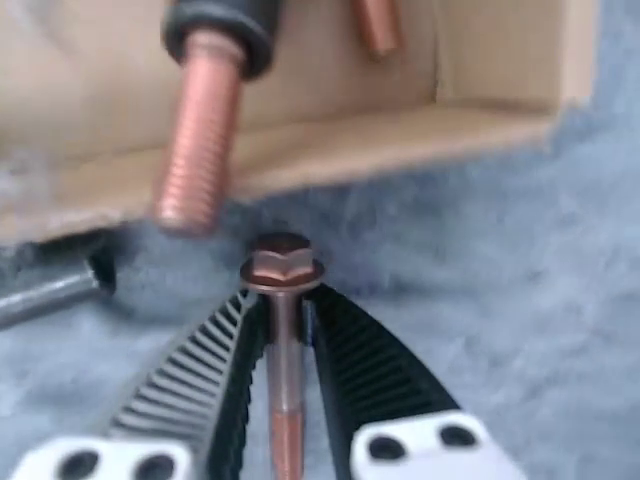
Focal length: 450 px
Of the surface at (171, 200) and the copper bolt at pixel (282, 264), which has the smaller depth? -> That would be the surface at (171, 200).
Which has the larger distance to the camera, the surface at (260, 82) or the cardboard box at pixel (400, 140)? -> The surface at (260, 82) is farther.
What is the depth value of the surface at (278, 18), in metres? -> 0.075 metres from the camera.
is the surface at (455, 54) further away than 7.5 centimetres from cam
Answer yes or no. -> yes
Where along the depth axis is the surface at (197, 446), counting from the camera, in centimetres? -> Estimated at 7.3 centimetres.
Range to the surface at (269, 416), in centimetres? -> The camera is 13.0 centimetres from the surface at (269, 416).
